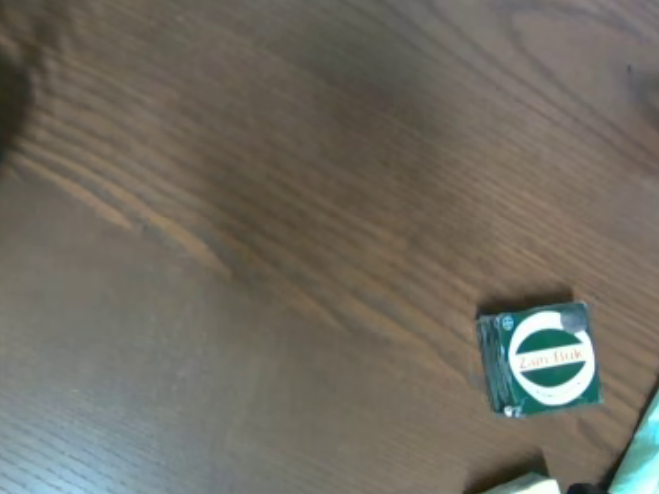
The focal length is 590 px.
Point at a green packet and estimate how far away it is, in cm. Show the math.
Pixel: (539, 356)
Edges: (485, 369), (593, 351)
Size in the image = √((593 - 485)² + (369 - 351)²) = 109 px
True size ≈ 6.4 cm
Depth = focal length × true size / size in the image = 590 × 6.4 / 109 = 34.6 cm
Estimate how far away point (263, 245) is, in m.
0.352
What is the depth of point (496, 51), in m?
0.392
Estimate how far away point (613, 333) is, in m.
0.383
